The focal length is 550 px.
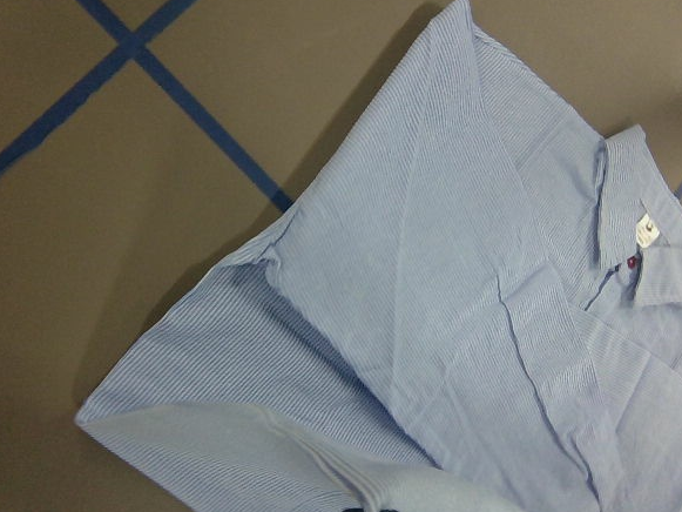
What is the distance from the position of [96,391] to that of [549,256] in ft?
1.128

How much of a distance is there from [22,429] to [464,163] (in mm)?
324

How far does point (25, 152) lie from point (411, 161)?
9.27 inches

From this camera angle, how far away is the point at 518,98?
1.374 feet

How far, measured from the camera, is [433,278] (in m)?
0.392

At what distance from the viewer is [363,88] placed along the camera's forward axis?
36.1cm

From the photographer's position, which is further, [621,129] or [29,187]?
[621,129]

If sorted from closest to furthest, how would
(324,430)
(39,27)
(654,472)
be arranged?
(39,27) < (324,430) < (654,472)

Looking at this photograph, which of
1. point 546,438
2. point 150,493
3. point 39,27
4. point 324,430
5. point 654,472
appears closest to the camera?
point 39,27

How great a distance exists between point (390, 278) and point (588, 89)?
0.786 ft

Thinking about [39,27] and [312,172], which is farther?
[312,172]

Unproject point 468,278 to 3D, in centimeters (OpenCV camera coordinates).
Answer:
(9.5, 1.7, 40.6)

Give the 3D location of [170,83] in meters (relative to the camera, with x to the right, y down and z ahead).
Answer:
(-0.096, -0.098, 0.307)

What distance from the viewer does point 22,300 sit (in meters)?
0.283

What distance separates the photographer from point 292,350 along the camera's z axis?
1.155 feet

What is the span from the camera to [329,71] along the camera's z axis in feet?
1.145

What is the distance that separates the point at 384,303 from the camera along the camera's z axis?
14.68 inches

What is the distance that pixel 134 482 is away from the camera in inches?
12.41

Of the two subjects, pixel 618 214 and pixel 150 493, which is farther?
pixel 618 214

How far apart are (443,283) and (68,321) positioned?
0.800ft

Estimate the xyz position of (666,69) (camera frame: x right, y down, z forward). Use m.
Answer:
(0.291, -0.166, 0.488)

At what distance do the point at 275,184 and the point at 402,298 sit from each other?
118 mm

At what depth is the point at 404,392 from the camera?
0.381 metres
